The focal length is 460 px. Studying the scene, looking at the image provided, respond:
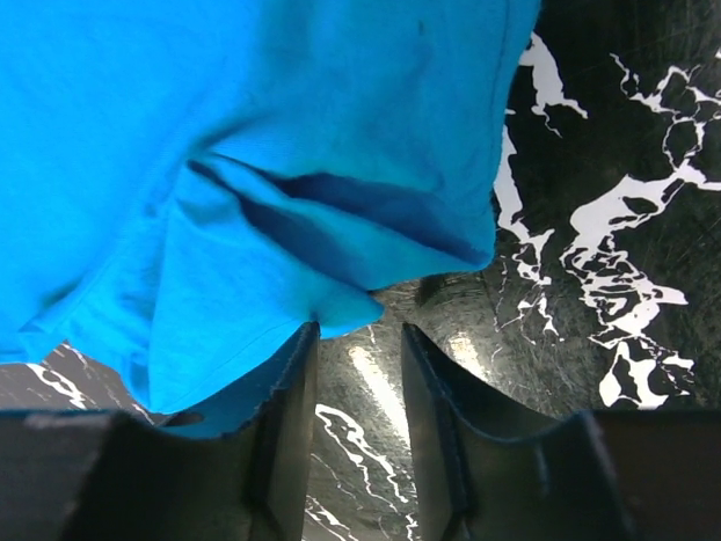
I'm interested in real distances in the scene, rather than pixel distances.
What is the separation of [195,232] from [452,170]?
0.07 m

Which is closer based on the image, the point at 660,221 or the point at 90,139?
the point at 660,221

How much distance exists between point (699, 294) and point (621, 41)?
0.235 ft

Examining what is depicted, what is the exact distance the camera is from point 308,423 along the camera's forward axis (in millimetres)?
121

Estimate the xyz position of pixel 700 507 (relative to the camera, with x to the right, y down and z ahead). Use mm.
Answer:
(23, 16, 30)

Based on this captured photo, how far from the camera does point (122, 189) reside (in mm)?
158

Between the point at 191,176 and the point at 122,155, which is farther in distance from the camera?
the point at 122,155

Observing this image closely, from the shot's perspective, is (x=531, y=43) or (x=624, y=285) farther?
(x=624, y=285)

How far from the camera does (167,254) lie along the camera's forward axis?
0.466 ft

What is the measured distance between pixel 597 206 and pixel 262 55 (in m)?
0.09

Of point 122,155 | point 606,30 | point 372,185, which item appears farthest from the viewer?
point 122,155

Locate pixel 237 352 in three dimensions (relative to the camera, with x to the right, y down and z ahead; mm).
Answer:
(-46, 30, 168)

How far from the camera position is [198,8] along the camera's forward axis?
11.3 cm

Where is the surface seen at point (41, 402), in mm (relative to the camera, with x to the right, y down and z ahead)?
(-216, 89, 304)

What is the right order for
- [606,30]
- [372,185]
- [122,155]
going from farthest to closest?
[122,155] → [372,185] → [606,30]

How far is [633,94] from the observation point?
0.323 feet

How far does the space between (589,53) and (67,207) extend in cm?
18.1

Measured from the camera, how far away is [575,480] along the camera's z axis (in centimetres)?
3.6

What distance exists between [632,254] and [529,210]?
0.098 feet

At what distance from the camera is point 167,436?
0.04 m

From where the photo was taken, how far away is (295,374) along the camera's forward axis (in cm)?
10.0

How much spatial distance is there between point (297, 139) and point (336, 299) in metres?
0.05

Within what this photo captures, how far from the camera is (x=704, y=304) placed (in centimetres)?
12.2
